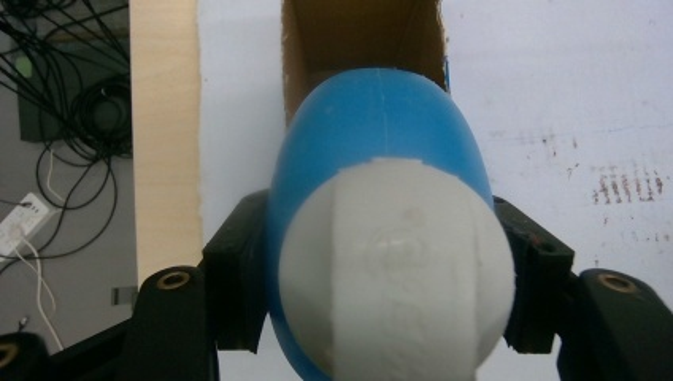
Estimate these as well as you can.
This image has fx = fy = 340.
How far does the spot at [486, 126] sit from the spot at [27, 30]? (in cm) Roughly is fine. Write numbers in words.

One hundred twenty-nine centimetres

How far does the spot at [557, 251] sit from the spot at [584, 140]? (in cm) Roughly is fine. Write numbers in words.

Thirty-seven centimetres

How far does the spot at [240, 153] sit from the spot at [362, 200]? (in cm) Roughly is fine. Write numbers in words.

Thirty-three centimetres

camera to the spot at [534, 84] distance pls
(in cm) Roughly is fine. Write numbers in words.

Thirty-seven centimetres

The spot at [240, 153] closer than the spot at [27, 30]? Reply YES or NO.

YES

